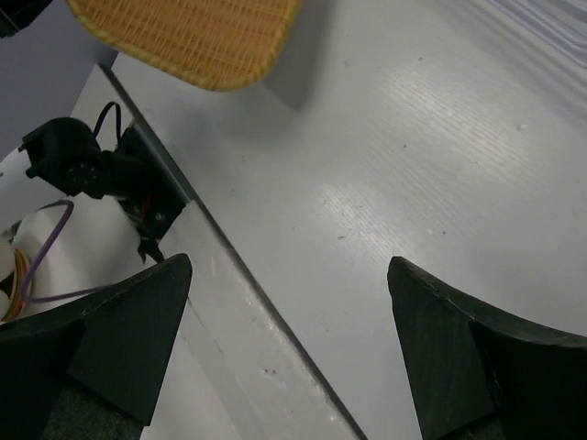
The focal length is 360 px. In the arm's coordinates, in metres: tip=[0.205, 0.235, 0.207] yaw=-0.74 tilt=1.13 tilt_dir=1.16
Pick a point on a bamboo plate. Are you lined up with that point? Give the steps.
Bamboo plate: pixel (183, 32)
Spot straight below the gripper: (425, 269)
Gap right in the image ≈ -0.191 m
Gap up in the image ≈ 0.233 m
Image right, in the arm's axes = (cos(yaw), sin(yaw)) = (cos(-0.74), sin(-0.74)) = (0.738, -0.674)
Image up, in the arm's axes = (-sin(yaw), cos(yaw)) = (0.674, 0.738)
Move = gap right · image right + gap up · image up = -0.191 · (0.738, -0.674) + 0.233 · (0.674, 0.738) = (0.016, 0.301) m
New position = tip + move = (0.205, 0.235) + (0.016, 0.301) = (0.221, 0.536) m
Distance to move = √(0.016² + 0.301²) = 0.301 m
Lined up (within 0.02 m)? 0.301 ≥ 0.02, so no
